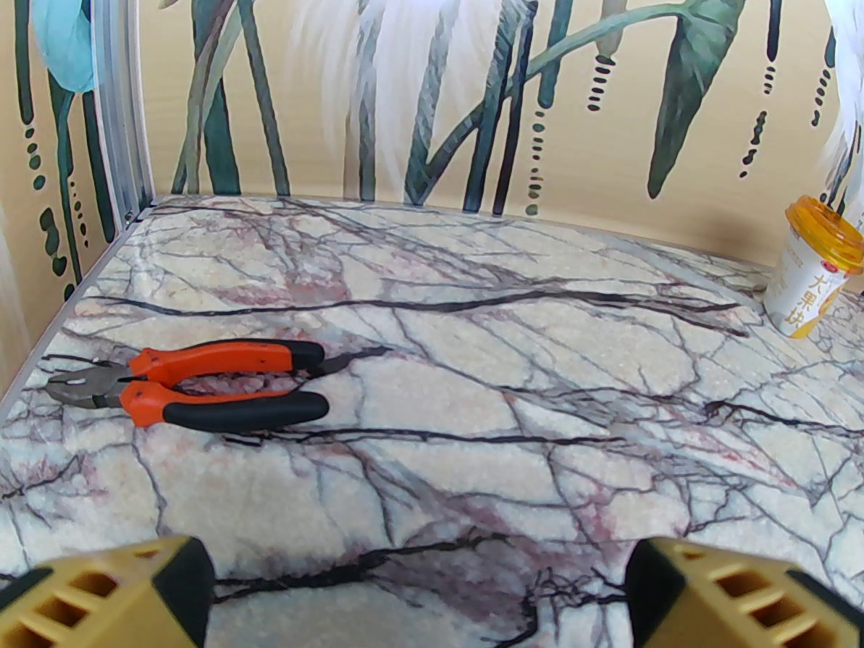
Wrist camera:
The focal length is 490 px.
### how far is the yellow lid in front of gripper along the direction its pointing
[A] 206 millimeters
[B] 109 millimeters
A

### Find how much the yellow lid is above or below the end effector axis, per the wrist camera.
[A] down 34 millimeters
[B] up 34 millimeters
B

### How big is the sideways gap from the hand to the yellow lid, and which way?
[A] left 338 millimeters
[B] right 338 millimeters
B

